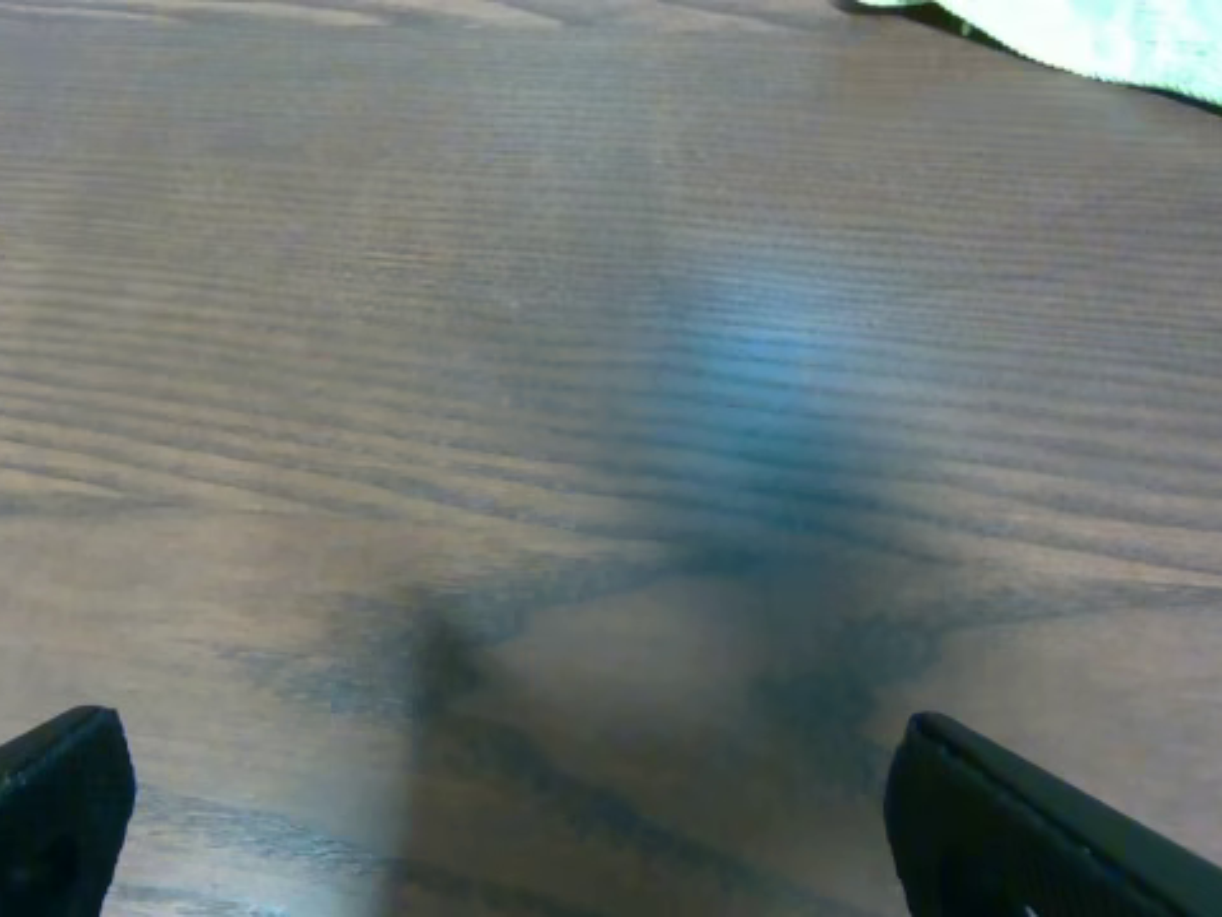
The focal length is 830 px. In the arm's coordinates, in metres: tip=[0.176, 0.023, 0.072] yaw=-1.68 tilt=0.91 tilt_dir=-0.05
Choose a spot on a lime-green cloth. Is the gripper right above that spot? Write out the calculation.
Lime-green cloth: at (1202, 49)
Spot straight below the gripper: (524, 801)
Error right in the image ≈ 0.203 m
Error up in the image ≈ 0.208 m
Image right, in the arm's axes = (cos(yaw), sin(yaw)) = (cos(-1.68), sin(-1.68)) = (-0.109, -0.994)
Image up, in the arm's axes = (-sin(yaw), cos(yaw)) = (0.994, -0.109)
Move = error right * image right + error up * image up = 0.203 * (-0.109, -0.994) + 0.208 * (0.994, -0.109) = (0.185, -0.224) m
Target = tip + move = (0.176, 0.023) + (0.185, -0.224) = (0.361, -0.201) m
Length of the move = sqrt(0.185^2 + (-0.224)^2) = 0.291 m
Lined up (within 0.02 m)? 0.291 >= 0.02, so no
